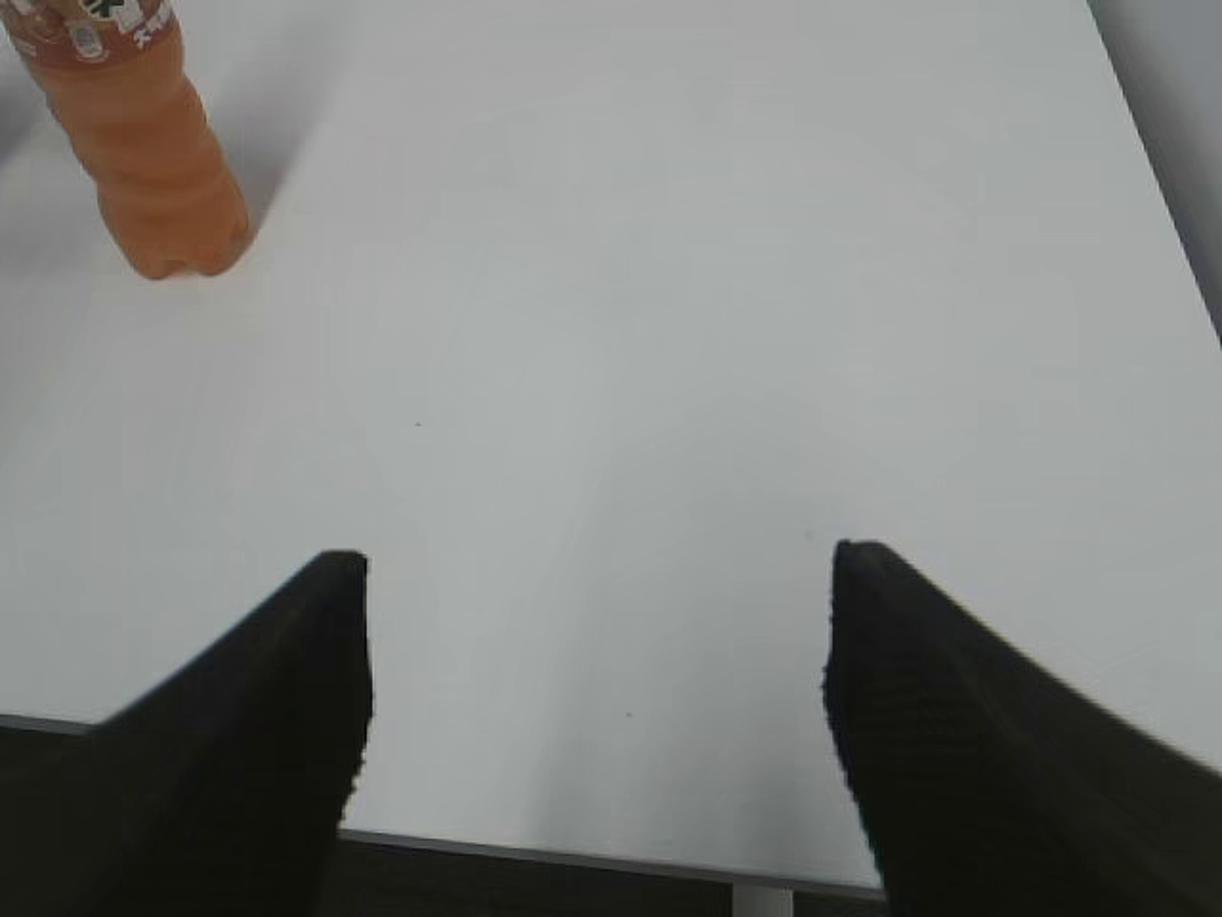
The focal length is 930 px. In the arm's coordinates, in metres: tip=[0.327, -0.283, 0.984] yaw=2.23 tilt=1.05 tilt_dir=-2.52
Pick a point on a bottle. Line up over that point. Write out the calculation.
Bottle: pixel (104, 58)
Going straight down, the gripper lands at: (552, 915)
Error right in the picture ≈ -0.161 m
Error up in the picture ≈ 0.246 m
Picture right, in the arm's axes = (cos(yaw), sin(yaw)) = (cos(2.23), sin(2.23)) = (-0.612, 0.790)
Picture up, in the arm's axes = (-sin(yaw), cos(yaw)) = (-0.790, -0.612)
Move = error right * picture right + error up * picture up = -0.161 * (-0.612, 0.790) + 0.246 * (-0.790, -0.612) = (-0.096, -0.278) m
Target = tip + move = (0.327, -0.283) + (-0.096, -0.278) = (0.231, -0.561) m
Distance to move = sqrt((-0.096)^2 + (-0.278)^2) = 0.294 m
Lined up before the move (within 0.02 m)? 0.294 >= 0.02, so no
